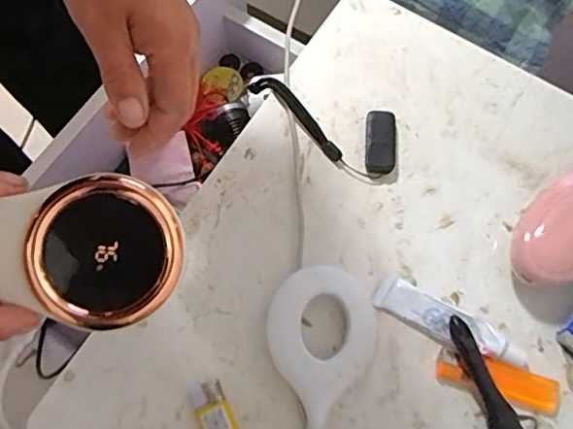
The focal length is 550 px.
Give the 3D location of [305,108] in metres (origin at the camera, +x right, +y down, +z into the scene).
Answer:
(0.016, -0.090, 0.470)

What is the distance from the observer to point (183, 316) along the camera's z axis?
1.358 feet

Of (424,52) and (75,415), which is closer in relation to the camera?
(75,415)

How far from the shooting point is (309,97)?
48.1cm

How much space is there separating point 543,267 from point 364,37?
25.2 cm

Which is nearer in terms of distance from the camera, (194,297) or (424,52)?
(194,297)

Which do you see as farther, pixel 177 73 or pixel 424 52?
pixel 424 52

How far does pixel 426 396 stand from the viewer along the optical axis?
0.402m

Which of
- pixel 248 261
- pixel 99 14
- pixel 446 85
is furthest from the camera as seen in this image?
pixel 446 85

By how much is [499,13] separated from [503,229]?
9.35 inches

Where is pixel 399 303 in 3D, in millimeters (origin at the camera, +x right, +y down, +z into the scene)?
(86, 67, 418)

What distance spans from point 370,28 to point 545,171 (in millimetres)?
198

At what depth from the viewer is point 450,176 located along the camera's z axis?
0.460 m

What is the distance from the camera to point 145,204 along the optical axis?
0.245 metres

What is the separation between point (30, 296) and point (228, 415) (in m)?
0.195

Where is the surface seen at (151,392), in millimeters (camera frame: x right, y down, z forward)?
(-97, 127, 395)

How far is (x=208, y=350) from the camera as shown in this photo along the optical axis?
40.5 centimetres

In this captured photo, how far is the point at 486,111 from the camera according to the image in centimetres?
48.1

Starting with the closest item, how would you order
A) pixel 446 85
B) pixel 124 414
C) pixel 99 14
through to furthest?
1. pixel 99 14
2. pixel 124 414
3. pixel 446 85

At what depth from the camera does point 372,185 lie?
1.492ft

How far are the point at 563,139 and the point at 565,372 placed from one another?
19.8 cm

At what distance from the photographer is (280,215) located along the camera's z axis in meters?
0.439

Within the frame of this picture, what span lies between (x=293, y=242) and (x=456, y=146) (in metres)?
0.164
